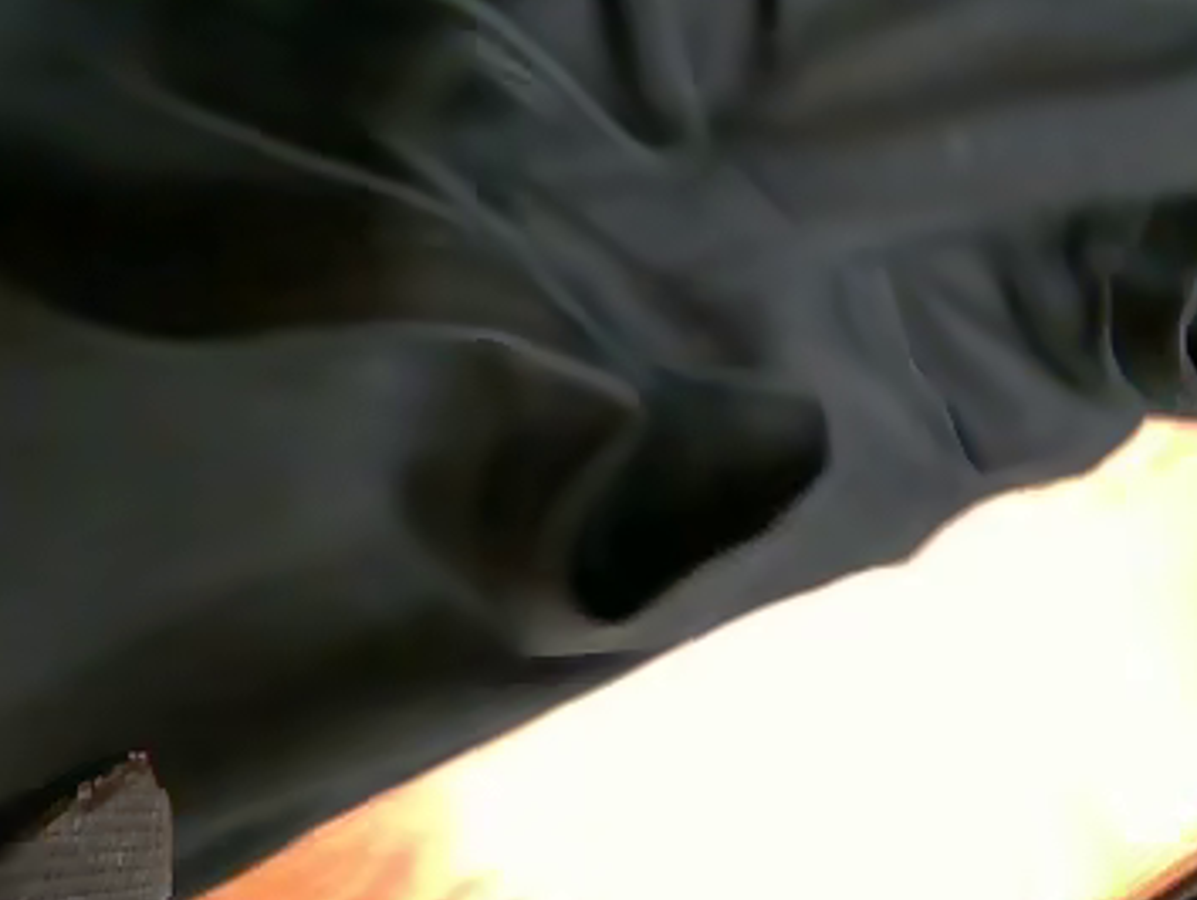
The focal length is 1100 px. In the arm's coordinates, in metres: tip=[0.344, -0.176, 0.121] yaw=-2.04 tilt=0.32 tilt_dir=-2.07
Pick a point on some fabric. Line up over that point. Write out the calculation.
Fabric: at (373, 248)
Where the gripper would land: (493, 344)
Gap right in the picture ≈ -0.017 m
Gap up in the picture ≈ 0.018 m
Picture right, in the arm's axes = (cos(yaw), sin(yaw)) = (cos(-2.04), sin(-2.04)) = (-0.452, -0.892)
Picture up, in the arm's axes = (-sin(yaw), cos(yaw)) = (0.892, -0.452)
Move = gap right × picture right + gap up × picture up = -0.017 × (-0.452, -0.892) + 0.018 × (0.892, -0.452) = (0.024, 0.007) m
New position = tip + move = (0.344, -0.176) + (0.024, 0.007) = (0.368, -0.169) m
Distance to move = √(0.024² + 0.007²) = 0.025 m
Lined up to begin with (within 0.02 m)? 0.025 ≥ 0.02, so no
